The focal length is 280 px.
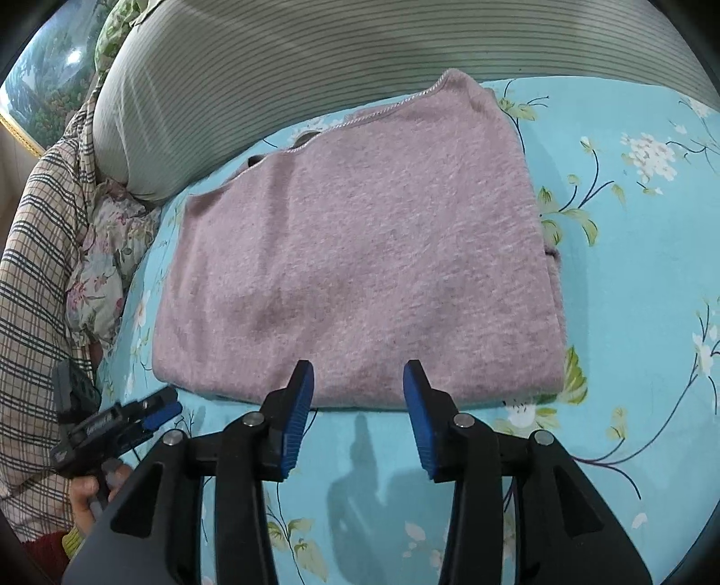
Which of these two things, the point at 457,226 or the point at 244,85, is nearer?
the point at 457,226

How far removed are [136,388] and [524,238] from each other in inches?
22.30

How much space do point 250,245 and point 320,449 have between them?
0.205 metres

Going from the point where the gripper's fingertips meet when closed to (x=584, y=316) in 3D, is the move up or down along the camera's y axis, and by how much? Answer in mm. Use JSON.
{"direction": "up", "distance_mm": 29}

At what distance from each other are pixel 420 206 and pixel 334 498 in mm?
213

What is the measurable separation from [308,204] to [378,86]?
0.583 ft

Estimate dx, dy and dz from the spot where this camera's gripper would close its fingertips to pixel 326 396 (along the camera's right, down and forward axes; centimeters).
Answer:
(-2.2, 2.4, 4.4)

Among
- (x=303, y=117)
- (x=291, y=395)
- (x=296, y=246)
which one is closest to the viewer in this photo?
(x=291, y=395)

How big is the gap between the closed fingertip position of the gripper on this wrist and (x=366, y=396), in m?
0.040

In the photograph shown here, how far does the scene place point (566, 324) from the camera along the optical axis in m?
0.120

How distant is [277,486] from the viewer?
0.176 meters

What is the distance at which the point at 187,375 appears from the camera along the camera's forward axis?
0.768 feet

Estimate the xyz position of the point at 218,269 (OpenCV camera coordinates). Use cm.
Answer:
(-15.7, -3.8, 28.3)

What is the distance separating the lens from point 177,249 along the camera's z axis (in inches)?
14.22

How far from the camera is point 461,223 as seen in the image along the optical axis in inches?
6.24

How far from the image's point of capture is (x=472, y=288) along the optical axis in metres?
0.139

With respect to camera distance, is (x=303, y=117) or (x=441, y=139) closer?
(x=441, y=139)

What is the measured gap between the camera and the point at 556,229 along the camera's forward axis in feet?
0.446

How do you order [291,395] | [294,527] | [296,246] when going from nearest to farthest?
[291,395]
[294,527]
[296,246]

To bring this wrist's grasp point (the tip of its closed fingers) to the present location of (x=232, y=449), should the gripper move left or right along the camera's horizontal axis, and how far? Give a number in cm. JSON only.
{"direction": "left", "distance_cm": 3.6}

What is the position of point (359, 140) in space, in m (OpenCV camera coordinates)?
(0.001, -0.158, 0.235)

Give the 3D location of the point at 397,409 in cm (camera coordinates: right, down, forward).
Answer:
(2.4, 6.5, 16.0)

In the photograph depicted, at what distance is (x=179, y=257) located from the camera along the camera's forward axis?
34.9 centimetres

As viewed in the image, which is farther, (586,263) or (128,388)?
(128,388)

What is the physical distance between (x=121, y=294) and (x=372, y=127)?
25.94 inches

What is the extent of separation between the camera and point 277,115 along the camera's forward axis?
306 mm

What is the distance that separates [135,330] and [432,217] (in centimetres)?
56.8
